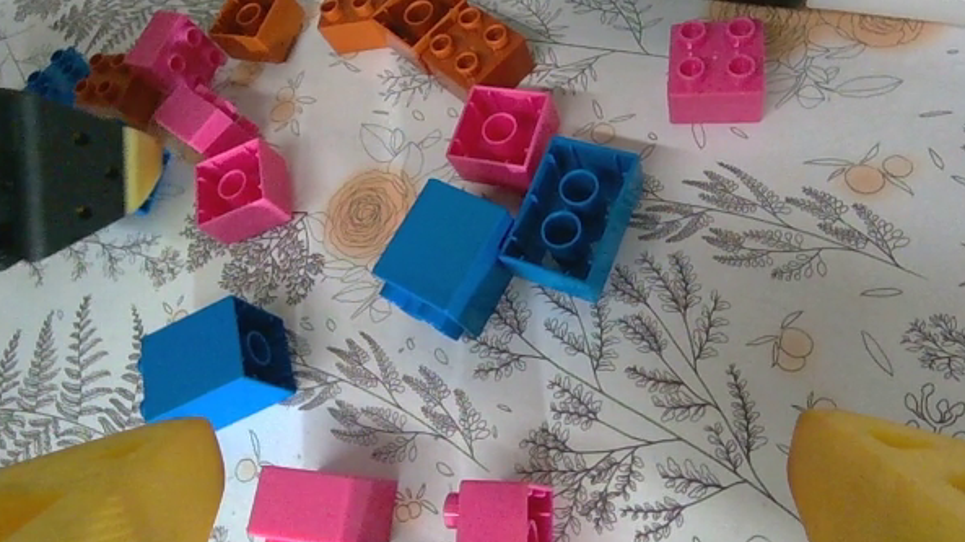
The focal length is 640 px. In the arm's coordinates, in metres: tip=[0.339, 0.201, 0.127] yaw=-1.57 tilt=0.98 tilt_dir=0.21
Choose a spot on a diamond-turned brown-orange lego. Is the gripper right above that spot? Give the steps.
Diamond-turned brown-orange lego: pixel (259, 21)
Spot straight below the gripper: (613, 500)
Error right in the picture ~ -0.142 m
Error up in the picture ~ 0.208 m
Picture right, in the arm's axes = (cos(yaw), sin(yaw)) = (cos(-1.57), sin(-1.57)) = (0.001, -1.000)
Picture up, in the arm's axes = (-sin(yaw), cos(yaw)) = (1.000, 0.001)
Move = error right * picture right + error up * picture up = -0.142 * (0.001, -1.000) + 0.208 * (1.000, 0.001) = (0.208, 0.142) m
Goal = tip + move = (0.339, 0.201) + (0.208, 0.142) = (0.547, 0.343) m
Length of the move = sqrt(0.208**2 + 0.142**2) = 0.252 m
Lined up (within 0.02 m)? 0.252 >= 0.02, so no
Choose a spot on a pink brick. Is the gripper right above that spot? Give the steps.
Pink brick: pixel (715, 74)
Spot straight below the gripper: (613, 500)
Error right in the picture ~ 0.051 m
Error up in the picture ~ 0.130 m
Picture right, in the arm's axes = (cos(yaw), sin(yaw)) = (cos(-1.57), sin(-1.57)) = (0.001, -1.000)
Picture up, in the arm's axes = (-sin(yaw), cos(yaw)) = (1.000, 0.001)
Move = error right * picture right + error up * picture up = 0.051 * (0.001, -1.000) + 0.130 * (1.000, 0.001) = (0.130, -0.051) m
Goal = tip + move = (0.339, 0.201) + (0.130, -0.051) = (0.469, 0.150) m
Length of the move = sqrt(0.130**2 + (-0.051)**2) = 0.140 m
Lined up (within 0.02 m)? 0.140 >= 0.02, so no
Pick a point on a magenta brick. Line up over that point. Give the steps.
Magenta brick: pixel (332, 518)
Spot straight below the gripper: (613, 500)
Error right in the picture ~ -0.074 m
Error up in the picture ~ -0.004 m
Picture right, in the arm's axes = (cos(yaw), sin(yaw)) = (cos(-1.57), sin(-1.57)) = (0.001, -1.000)
Picture up, in the arm's axes = (-sin(yaw), cos(yaw)) = (1.000, 0.001)
Move = error right * picture right + error up * picture up = -0.074 * (0.001, -1.000) + (-0.004) * (1.000, 0.001) = (-0.004, 0.074) m
Goal = tip + move = (0.339, 0.201) + (-0.004, 0.074) = (0.335, 0.275) m
Length of the move = sqrt((-0.004)**2 + 0.074**2) = 0.074 m
Lined up before moving (within 0.02 m)? 0.074 >= 0.02, so no
